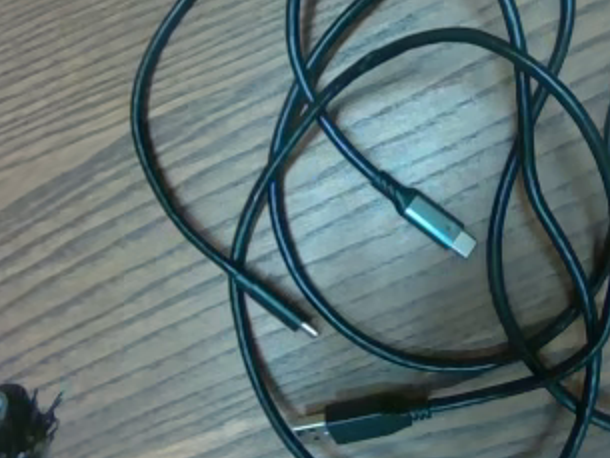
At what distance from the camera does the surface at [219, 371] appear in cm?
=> 25.3 cm from the camera.
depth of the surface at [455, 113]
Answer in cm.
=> About 23.2 cm.
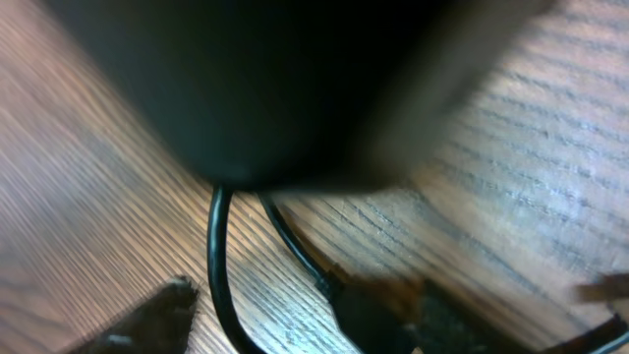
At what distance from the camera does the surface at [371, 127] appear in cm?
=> 11.5 cm from the camera.
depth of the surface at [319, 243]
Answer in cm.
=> About 11.9 cm.
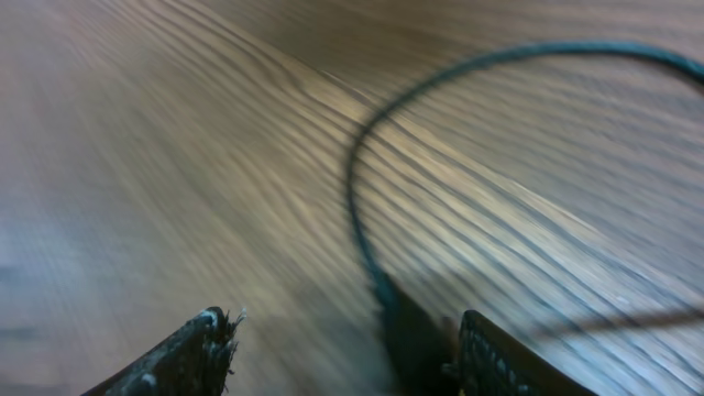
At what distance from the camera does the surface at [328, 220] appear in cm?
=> 13.7 cm from the camera.
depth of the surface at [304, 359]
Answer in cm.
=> About 11.6 cm.
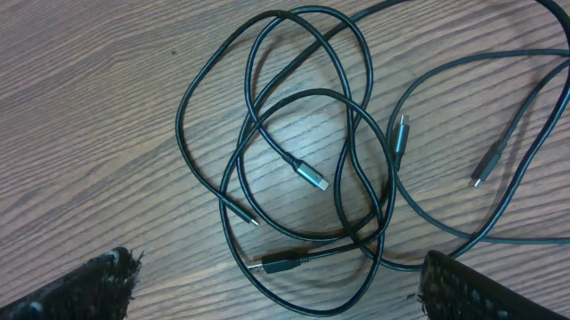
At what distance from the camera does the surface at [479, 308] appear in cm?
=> 7.0 cm from the camera.
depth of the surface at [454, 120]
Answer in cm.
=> About 22.7 cm.
